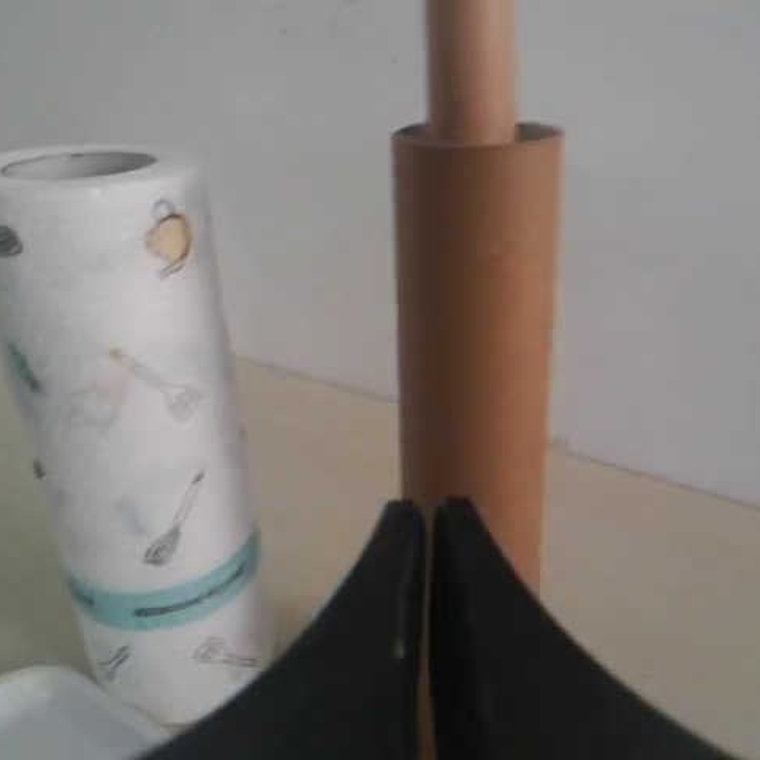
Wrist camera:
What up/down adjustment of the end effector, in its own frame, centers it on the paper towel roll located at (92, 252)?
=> up: 1.2cm
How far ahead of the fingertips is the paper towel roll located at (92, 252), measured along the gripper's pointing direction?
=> 14.8cm
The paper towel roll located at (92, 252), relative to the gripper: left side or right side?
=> left
